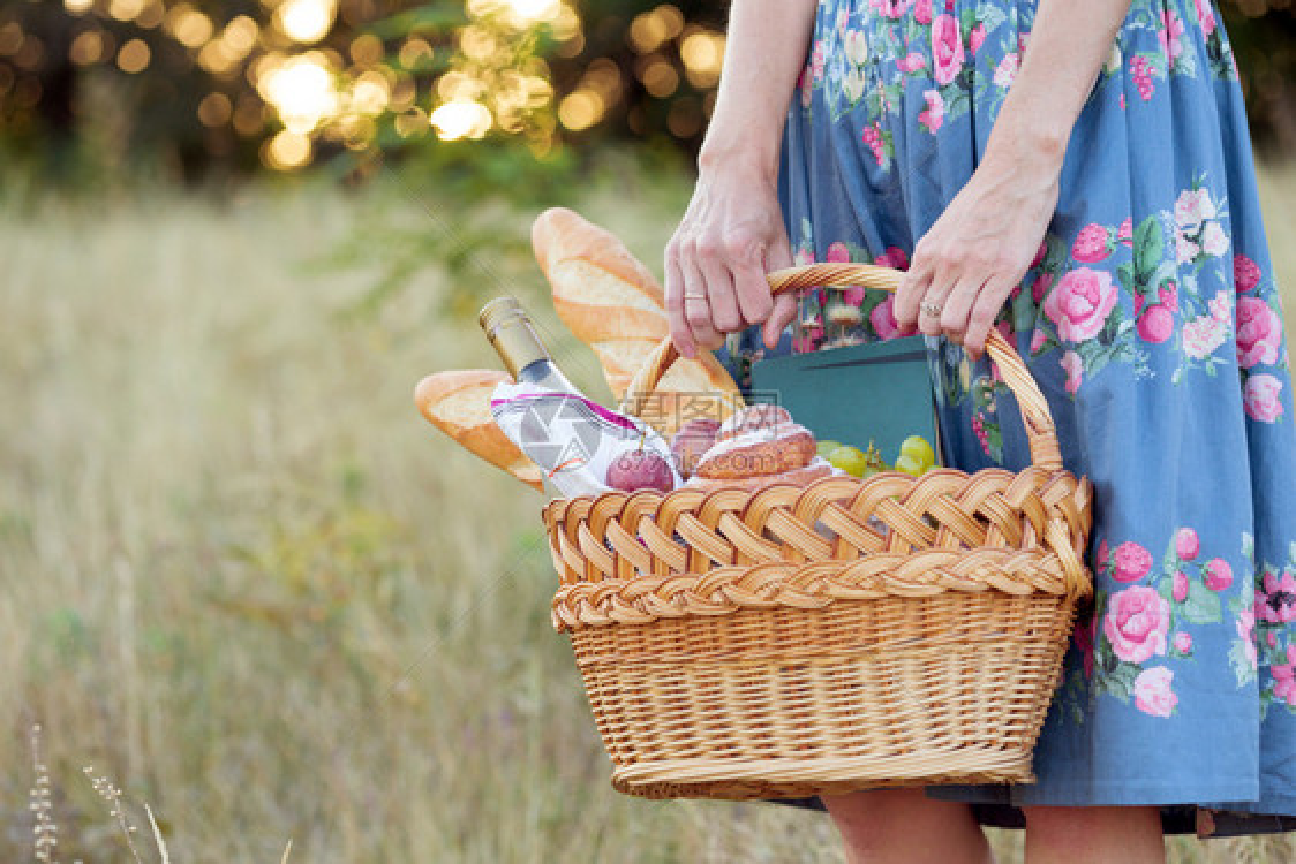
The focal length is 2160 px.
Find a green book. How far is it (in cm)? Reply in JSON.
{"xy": [856, 392], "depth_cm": 169.5}
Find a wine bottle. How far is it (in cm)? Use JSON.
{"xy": [522, 346], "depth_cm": 175.8}
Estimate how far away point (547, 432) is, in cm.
169.0
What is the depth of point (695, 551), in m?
1.55
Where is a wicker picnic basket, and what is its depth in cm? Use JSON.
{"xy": [826, 616], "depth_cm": 153.6}
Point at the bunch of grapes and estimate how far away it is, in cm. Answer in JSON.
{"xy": [872, 459], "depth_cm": 167.8}
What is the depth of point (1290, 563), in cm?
164.3
